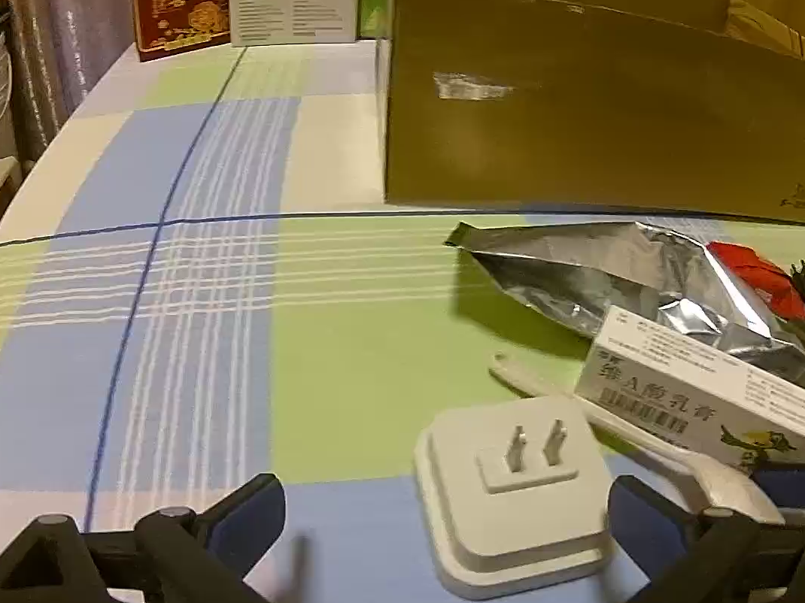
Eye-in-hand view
[request] What's the white plug adapter's width? In mm, please. A rough figure will do. Digits only.
[reply] 61
[request] Which has the larger depth value, the silver foil bag or the big cardboard box at (x=581, y=80)?
[reply] big cardboard box
